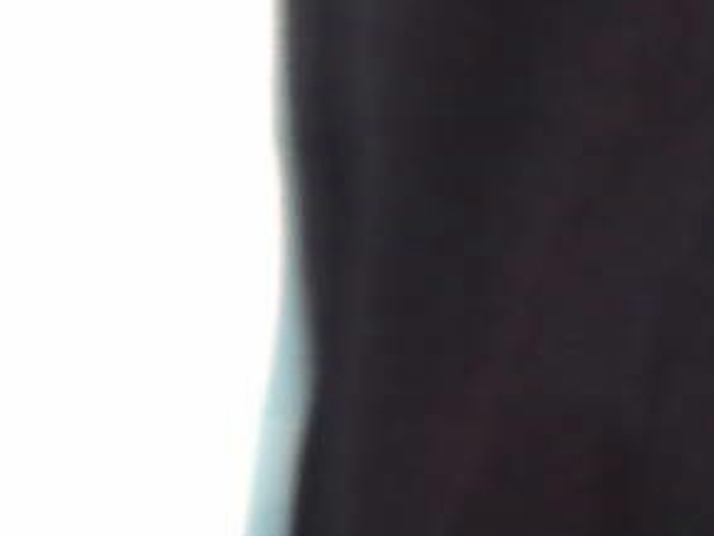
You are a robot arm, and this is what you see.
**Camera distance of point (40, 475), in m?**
About 0.088 m.

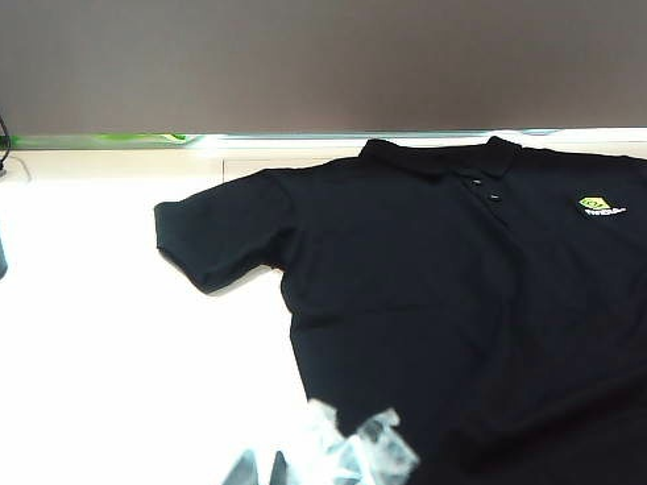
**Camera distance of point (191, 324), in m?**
About 0.416 m.

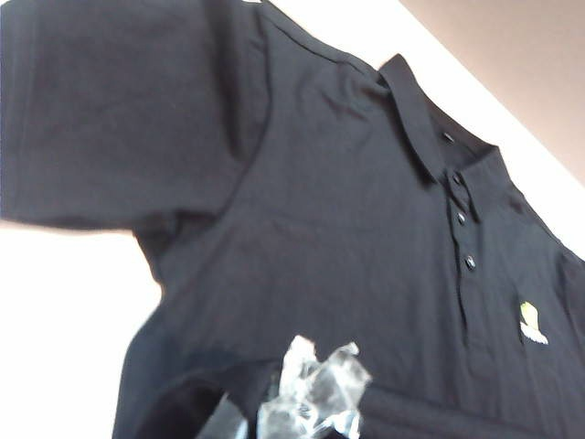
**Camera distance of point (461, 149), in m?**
About 0.428 m.

